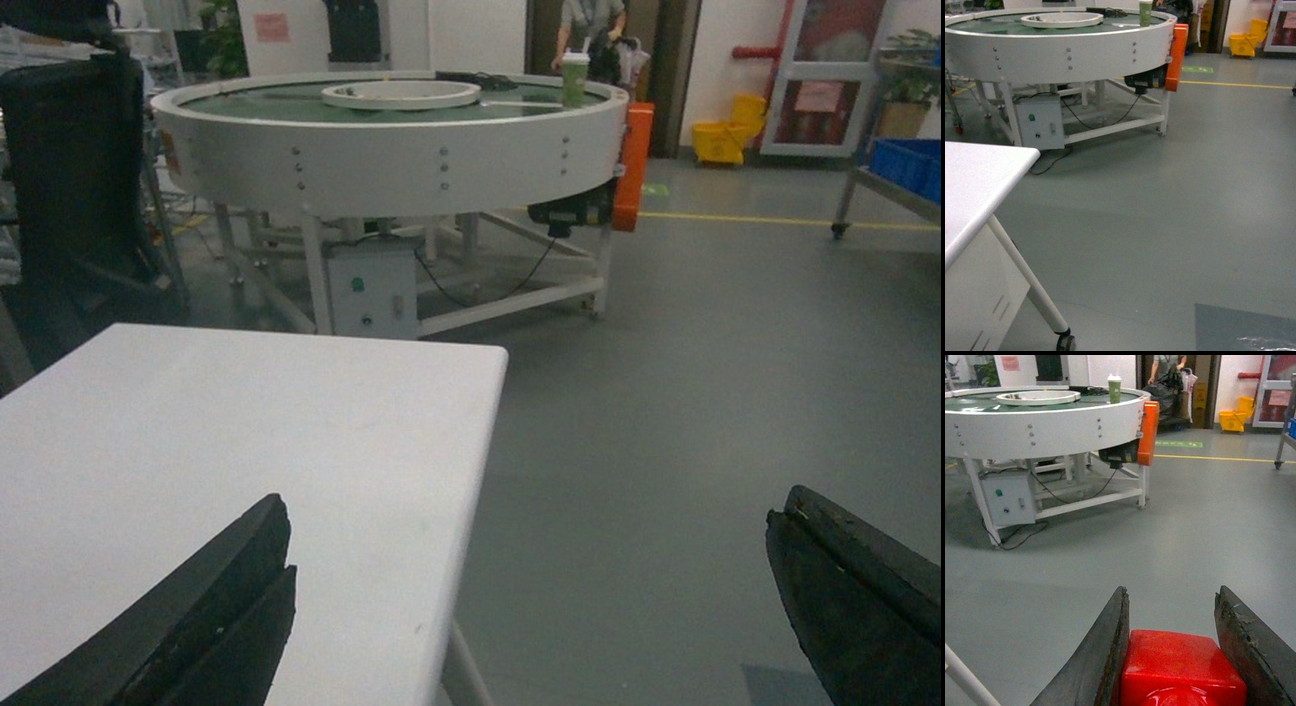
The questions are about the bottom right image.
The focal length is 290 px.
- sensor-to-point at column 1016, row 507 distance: 1.89 m
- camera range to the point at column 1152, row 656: 0.08 m
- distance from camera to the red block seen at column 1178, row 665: 0.08 m
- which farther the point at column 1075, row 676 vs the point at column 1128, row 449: the point at column 1128, row 449
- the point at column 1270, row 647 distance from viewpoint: 0.07 m
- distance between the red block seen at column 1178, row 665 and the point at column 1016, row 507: 1.94 m
